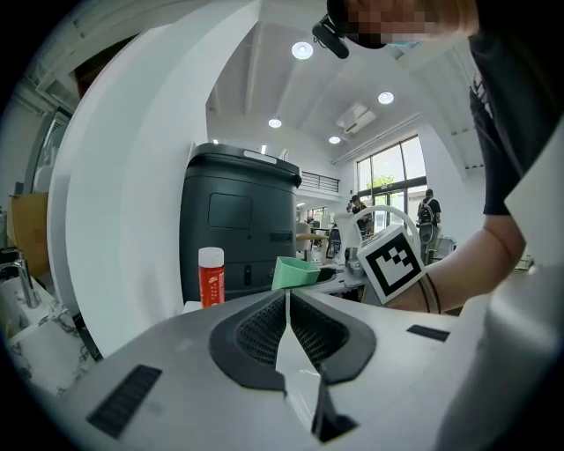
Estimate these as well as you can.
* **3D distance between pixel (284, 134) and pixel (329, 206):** 4.5 m
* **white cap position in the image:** (211, 256)
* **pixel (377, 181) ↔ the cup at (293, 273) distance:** 6.8 m
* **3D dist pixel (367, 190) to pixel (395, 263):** 7.0 m
